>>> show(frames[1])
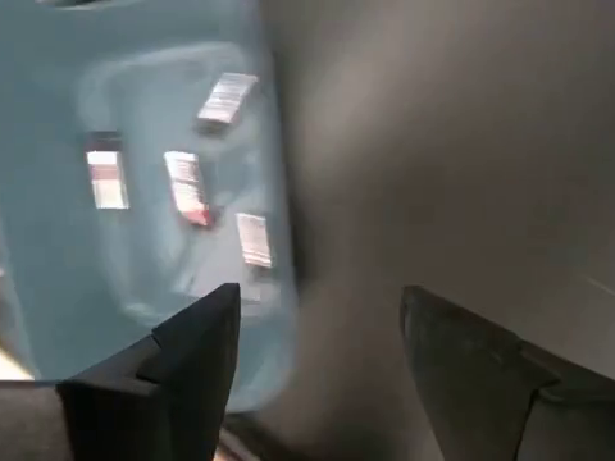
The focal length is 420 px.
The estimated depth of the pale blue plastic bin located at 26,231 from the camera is 226 mm.
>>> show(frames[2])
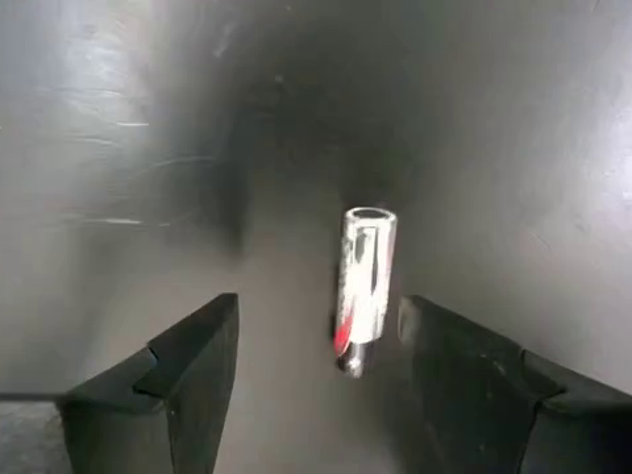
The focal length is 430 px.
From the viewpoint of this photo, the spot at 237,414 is 163 mm away.
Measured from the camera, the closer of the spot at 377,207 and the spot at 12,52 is the spot at 12,52.
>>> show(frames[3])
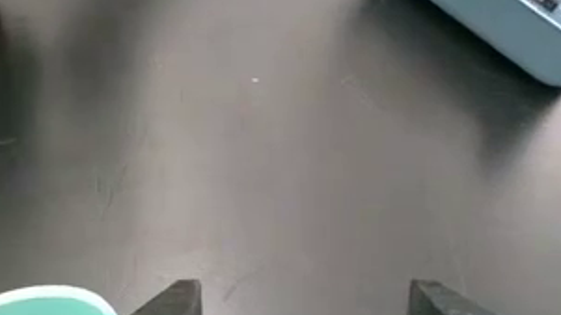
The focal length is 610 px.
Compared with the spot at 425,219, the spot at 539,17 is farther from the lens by 77 mm.
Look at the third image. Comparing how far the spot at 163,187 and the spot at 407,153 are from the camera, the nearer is the spot at 163,187.
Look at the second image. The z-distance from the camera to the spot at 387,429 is 181 mm.
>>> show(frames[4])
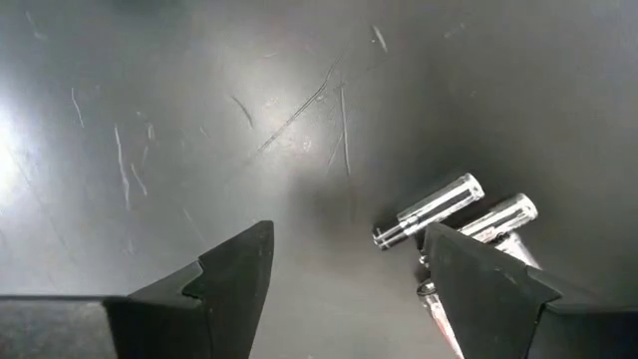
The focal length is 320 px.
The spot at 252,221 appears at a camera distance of 149 mm.
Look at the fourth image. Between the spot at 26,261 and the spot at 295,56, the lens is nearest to the spot at 295,56.
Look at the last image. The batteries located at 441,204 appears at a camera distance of 123 mm.
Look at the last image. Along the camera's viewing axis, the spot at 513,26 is 121 mm out.
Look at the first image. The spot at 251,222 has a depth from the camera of 268 mm.
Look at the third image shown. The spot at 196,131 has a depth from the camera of 346 mm.
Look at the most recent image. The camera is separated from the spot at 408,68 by 130 mm.
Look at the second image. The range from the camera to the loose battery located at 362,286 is 133 mm.
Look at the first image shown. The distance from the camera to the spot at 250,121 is 259 mm.
